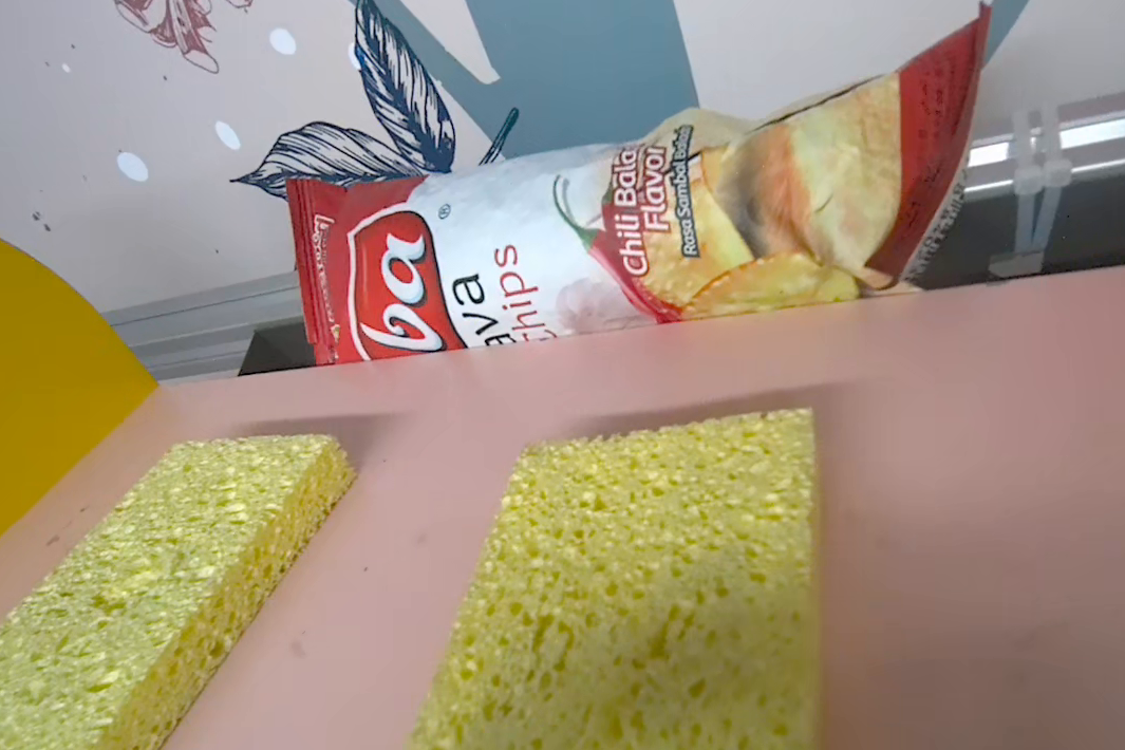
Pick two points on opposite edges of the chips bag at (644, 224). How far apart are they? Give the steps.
Actual size ≈ 26.1 cm
Opposite edges: (304, 310), (969, 143)
Size in the image = √((969 − 304)² + (310 − 143)²) = 686 px
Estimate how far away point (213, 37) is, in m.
0.331
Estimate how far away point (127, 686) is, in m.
0.171
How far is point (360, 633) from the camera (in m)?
0.183
